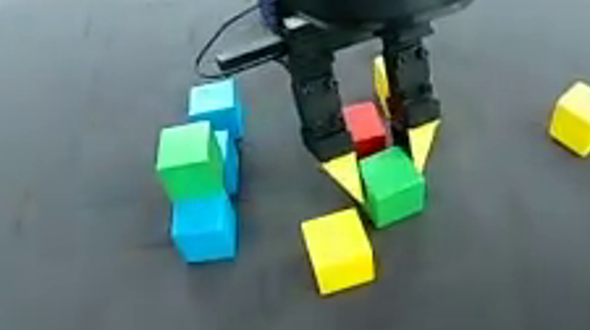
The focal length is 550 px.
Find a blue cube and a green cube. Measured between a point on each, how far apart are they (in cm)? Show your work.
Blue cube: at (205, 221), depth ≈ 29.9 cm
Green cube: at (392, 182), depth ≈ 30.6 cm
Difference in the image plane ≈ 10.6 cm
Depth difference = 30.6 − 29.9 = 0.7 cm
Total distance = √(difference in the image plane² + depth difference²) = √(10.6² + 0.7²) = 10.6 cm
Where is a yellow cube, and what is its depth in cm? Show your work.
Position in the image: (339, 247)
Edge pixels: (329, 216), (351, 286)
Apparent span = √((351 − 329)² + (286 − 216)²) = 73 px
Real span ≈ 3.9 cm
Distance = focal length × real span ÷ apparent span = 550 × 3.9 ÷ 73 = 29.4 cm
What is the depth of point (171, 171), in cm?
28.4
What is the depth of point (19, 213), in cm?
35.0
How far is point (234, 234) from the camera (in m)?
0.323
